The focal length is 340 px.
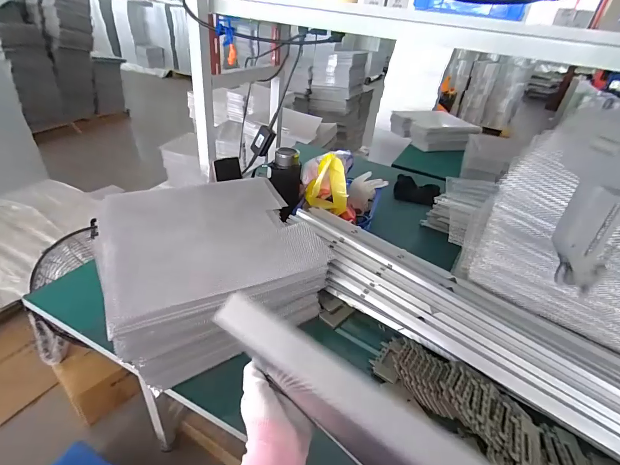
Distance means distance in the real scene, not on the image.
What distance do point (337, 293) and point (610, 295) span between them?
1.430ft

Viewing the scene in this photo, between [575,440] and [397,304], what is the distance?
0.318m

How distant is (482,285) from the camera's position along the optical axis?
62.2 centimetres

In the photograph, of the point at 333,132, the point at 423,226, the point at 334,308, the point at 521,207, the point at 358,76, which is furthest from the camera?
the point at 358,76

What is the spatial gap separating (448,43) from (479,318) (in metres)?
1.642

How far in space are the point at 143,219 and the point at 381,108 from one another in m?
1.824

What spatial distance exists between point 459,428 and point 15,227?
7.202ft

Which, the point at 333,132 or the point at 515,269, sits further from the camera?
the point at 333,132

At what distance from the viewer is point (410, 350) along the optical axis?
2.022ft

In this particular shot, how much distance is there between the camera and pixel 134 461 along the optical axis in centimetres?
115.6

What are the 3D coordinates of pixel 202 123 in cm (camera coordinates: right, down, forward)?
(-24.8, -25.2, 77.4)

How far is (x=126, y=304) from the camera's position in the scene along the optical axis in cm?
50.2

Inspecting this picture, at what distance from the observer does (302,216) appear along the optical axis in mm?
723

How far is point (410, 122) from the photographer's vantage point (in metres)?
1.545

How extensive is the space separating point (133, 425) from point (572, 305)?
135.4 cm

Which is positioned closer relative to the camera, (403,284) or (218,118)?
(403,284)

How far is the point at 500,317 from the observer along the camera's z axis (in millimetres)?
578

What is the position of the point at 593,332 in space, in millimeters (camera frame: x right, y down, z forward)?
(460, 162, 544)

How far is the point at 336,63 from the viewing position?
7.316ft

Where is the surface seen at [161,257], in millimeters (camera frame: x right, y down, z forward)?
(-247, 41, 558)

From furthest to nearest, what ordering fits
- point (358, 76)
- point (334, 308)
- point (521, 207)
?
point (358, 76) > point (334, 308) > point (521, 207)

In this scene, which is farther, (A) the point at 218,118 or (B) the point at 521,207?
(A) the point at 218,118

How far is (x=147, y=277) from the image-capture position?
0.533 metres
